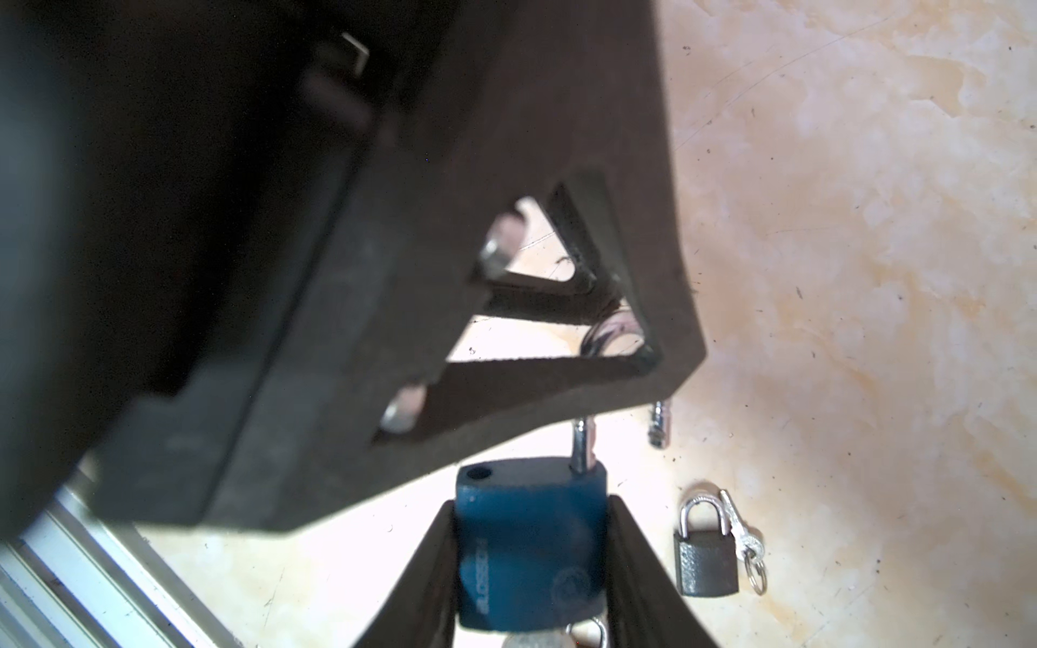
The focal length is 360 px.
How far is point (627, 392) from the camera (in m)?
0.073
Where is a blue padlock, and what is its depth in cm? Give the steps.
Pixel: (531, 505)
Edge pixels: (458, 540), (604, 535)
Apparent span = √((604 − 458)² + (540 − 535)²) = 146 px
Real span ≈ 3.3 cm
Depth = focal length × real span / apparent span = 360 × 3.3 / 146 = 8.1 cm
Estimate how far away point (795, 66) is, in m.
0.212
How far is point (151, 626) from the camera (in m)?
0.212
